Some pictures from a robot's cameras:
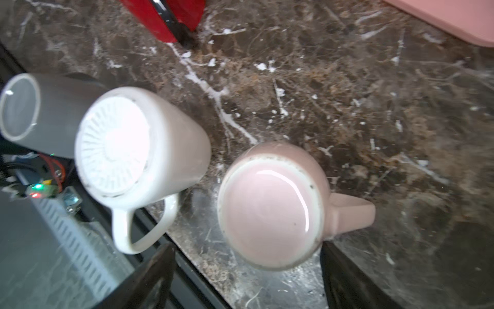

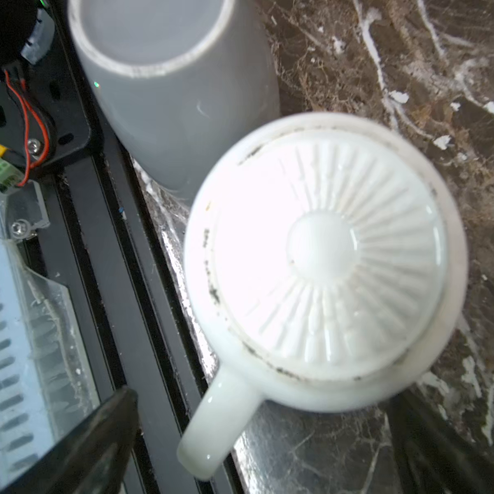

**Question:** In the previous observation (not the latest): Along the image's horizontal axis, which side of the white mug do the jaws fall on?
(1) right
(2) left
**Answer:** 1

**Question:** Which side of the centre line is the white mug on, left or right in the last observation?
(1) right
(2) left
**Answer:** 1

